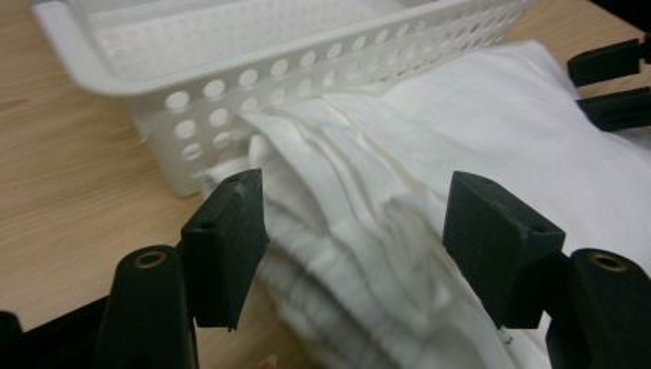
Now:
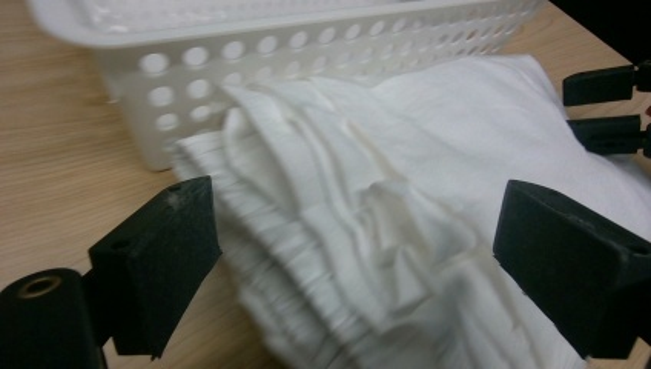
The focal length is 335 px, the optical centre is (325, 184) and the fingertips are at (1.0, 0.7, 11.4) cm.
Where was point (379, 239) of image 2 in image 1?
[407, 245]
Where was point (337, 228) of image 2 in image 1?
[366, 239]
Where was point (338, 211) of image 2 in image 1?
[365, 223]
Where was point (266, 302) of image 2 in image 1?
[306, 316]
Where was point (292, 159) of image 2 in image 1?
[316, 177]
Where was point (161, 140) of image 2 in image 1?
[188, 168]
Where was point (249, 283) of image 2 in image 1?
[288, 300]
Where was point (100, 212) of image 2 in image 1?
[138, 242]
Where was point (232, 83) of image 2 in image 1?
[250, 111]
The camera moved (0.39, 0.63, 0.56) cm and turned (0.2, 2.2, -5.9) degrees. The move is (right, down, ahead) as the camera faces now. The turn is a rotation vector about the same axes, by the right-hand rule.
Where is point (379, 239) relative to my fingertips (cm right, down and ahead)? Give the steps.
In image 1: (407, 245)
Lens distortion: small
With the camera's turn undone = (407, 245) rotated by (-0.2, -2.2, 5.9) degrees = (387, 253)
Parallax in y = 253 - 239 = 14 px
Pixels from centre = 253 - 184 = 69 px
Depth = (focal length * move down - pixels from centre * move ahead) / parallax = (335 * 0.63 - 69 * 0.56) / 14 = (211.05 - 38.64) / 14 = 172.41 / 14 = 12.3 cm
Right of the camera = (x - centre x) * depth / focal length = (379 - 325) * 12.3 / 335 = 2.0 cm
Down from the camera = (y - centre y) * depth / focal length = (239 - 184) * 12.3 / 335 = 2.0 cm
From the fingertips = (right, down, depth) - fingertips = (2.0, 2.0, 12.3) - (1.0, 0.7, 11.4) = (1.0, 1.3, 0.9) cm
Is that point where the fingertips would close? maybe
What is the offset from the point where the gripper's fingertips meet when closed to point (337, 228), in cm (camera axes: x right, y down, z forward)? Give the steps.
In image 1: (366, 239)
Lens distortion: small
With the camera's turn undone = (366, 239) rotated by (-0.2, -2.2, 5.9) degrees = (347, 243)
Parallax in y = 243 - 228 = 15 px
Pixels from centre = 243 - 184 = 59 px
Depth = (focal length * move down - pixels from centre * move ahead) / parallax = (335 * 0.63 - 59 * 0.56) / 15 = (211.05 - 33.04) / 15 = 178.01 / 15 = 11.9 cm
Right of the camera = (x - centre x) * depth / focal length = (337 - 325) * 11.9 / 335 = 0.4 cm
Down from the camera = (y - centre y) * depth / focal length = (228 - 184) * 11.9 / 335 = 1.6 cm
From the fingertips = (right, down, depth) - fingertips = (0.4, 1.6, 11.9) - (1.0, 0.7, 11.4) = (-0.6, 0.9, 0.5) cm
Is that point where the fingertips would close? yes
